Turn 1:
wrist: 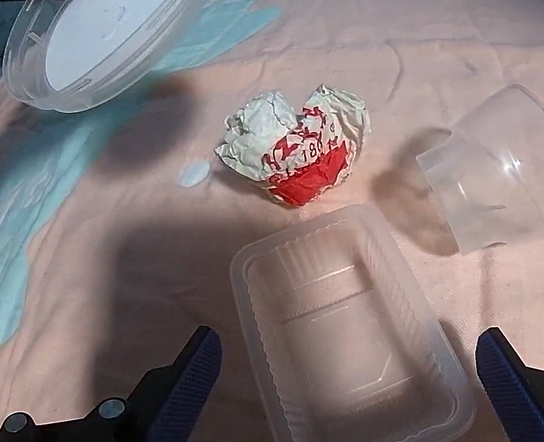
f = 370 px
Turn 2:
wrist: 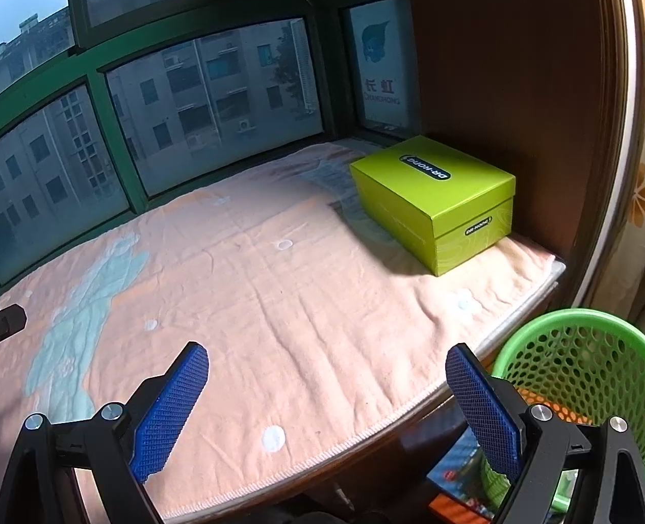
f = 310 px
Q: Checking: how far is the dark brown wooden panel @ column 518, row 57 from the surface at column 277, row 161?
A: Approx. 0.651 m.
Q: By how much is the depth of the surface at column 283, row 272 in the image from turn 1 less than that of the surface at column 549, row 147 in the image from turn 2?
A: 0.124 m.
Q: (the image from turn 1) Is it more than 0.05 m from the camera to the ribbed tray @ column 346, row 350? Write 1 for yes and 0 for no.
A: 1
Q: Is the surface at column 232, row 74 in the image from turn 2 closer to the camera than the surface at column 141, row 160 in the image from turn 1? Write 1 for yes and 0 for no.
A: 0
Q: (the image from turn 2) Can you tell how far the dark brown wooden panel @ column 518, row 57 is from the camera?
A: Approx. 0.255 m.
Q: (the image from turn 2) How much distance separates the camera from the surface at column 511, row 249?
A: Approx. 0.350 m.
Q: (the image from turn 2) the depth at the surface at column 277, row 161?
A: Approx. 0.802 m.
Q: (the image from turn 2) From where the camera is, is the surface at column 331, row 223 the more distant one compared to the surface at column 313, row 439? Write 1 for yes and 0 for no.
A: 1
